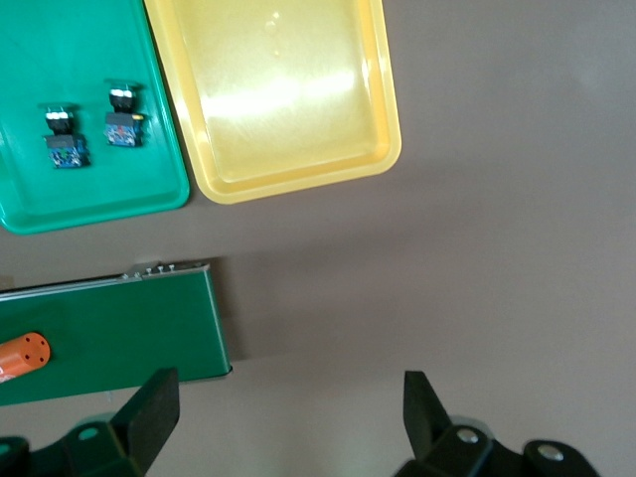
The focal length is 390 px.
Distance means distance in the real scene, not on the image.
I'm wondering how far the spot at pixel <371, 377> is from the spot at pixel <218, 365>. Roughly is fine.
9 inches.

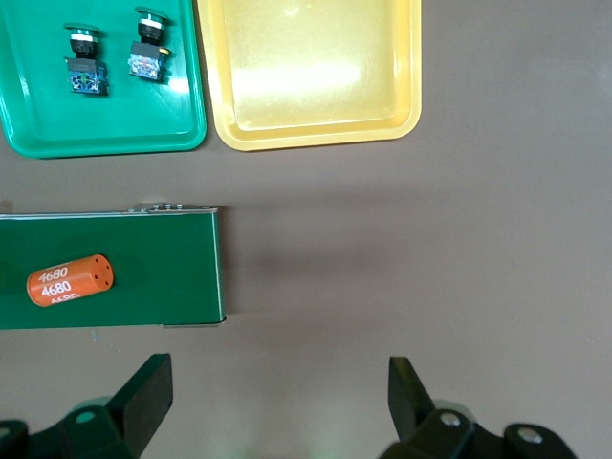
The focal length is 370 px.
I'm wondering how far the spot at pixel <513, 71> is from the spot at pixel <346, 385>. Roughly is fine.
21 inches.

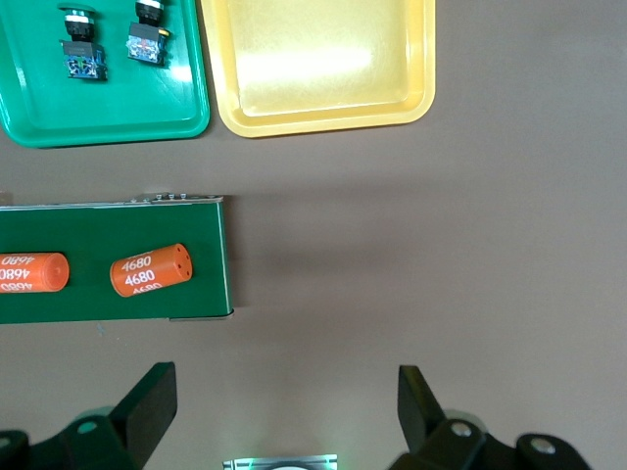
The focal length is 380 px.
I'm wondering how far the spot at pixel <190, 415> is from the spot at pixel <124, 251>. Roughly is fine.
13 inches.

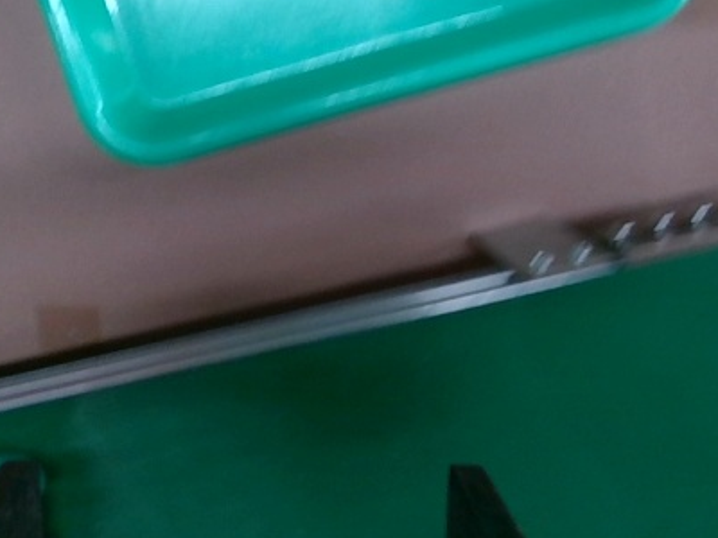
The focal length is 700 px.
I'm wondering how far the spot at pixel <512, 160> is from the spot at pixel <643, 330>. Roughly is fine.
4 inches.

